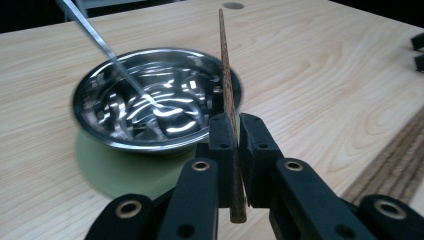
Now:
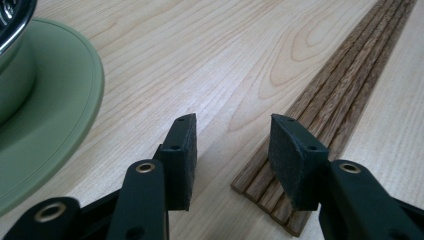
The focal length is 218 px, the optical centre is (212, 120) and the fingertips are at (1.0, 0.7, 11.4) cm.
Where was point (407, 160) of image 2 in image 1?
out of view
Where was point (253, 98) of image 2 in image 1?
[342, 154]
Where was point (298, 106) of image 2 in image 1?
[370, 170]
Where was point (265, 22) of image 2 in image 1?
[344, 104]
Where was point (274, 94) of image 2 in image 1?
[356, 154]
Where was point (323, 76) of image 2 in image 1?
[392, 147]
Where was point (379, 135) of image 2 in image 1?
out of view
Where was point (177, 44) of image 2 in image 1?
[286, 111]
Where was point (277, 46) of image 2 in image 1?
[354, 122]
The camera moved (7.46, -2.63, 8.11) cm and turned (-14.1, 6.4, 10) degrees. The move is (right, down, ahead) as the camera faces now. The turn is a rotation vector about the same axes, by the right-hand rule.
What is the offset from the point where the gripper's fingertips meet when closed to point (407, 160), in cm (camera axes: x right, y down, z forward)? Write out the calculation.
Same point in image 1: out of view, so can't triangulate
Depth by eye: about 11.9 cm
Right of the camera: about 10.8 cm
Down from the camera: about 2.2 cm
From the fingertips = (right, down, depth) - fingertips = (10.8, 2.2, 11.9) - (1.0, 0.7, 11.4) = (9.8, 1.5, 0.5) cm
Between the fingers? no
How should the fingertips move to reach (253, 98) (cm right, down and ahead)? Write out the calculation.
Same point in image 1: (342, 154)
Lens distortion: small
Without the rotation = (342, 154) rotated by (14.1, -6.4, -10) degrees = (311, 80)
Shift in x = 311 - 253 = 58 px
Pixels from centre = 311 - 212 = 99 px
Depth = (focal length * move right - pixels from centre * move ahead) / shift = (218 * 7.46 - 99 * 8.11) / 58 = (1626.28 - 802.89) / 58 = 823.39 / 58 = 14.2 cm
Right of the camera = (x - centre x) * depth / focal length = (253 - 212) * 14.2 / 218 = 2.7 cm
Down from the camera = (y - centre y) * depth / focal length = (98 - 120) * 14.2 / 218 = -1.4 cm
From the fingertips = (right, down, depth) - fingertips = (2.7, -1.4, 14.2) - (1.0, 0.7, 11.4) = (1.7, -2.1, 2.8) cm
Between the fingers? no
